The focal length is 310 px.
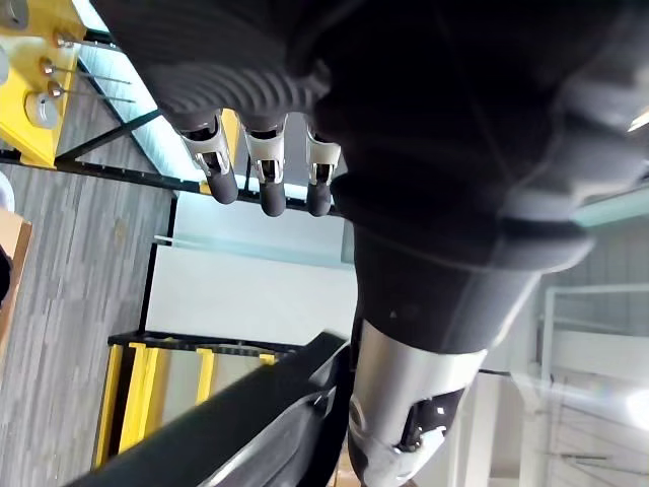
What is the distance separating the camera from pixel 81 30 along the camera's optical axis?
821 millimetres

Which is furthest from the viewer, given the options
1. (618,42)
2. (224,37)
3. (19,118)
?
(19,118)

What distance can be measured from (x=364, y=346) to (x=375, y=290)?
19 millimetres

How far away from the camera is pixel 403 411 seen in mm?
81

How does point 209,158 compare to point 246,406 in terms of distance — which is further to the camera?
point 209,158

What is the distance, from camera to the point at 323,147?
137 millimetres

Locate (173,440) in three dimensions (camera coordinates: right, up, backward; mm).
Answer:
(-28, -33, -54)

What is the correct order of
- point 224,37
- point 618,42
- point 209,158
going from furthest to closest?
point 209,158, point 224,37, point 618,42

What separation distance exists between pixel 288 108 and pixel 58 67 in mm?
1075

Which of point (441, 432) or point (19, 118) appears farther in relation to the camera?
point (19, 118)

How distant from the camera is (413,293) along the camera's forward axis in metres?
0.069

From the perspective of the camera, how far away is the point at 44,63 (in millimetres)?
733

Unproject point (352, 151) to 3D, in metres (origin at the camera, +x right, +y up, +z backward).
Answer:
(0.004, 0.021, -0.064)

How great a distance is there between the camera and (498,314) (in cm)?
6.9

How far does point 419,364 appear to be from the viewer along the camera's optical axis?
76 millimetres

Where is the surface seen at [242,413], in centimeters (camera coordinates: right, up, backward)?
(-1.8, -3.2, -6.1)

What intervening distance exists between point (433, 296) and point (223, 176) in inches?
5.46

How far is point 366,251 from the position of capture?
0.235 feet

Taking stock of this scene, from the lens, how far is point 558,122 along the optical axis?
50 mm

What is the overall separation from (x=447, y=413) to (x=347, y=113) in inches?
3.11

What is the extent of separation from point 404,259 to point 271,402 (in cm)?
4.2

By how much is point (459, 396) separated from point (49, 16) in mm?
1126

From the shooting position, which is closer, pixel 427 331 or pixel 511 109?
pixel 511 109
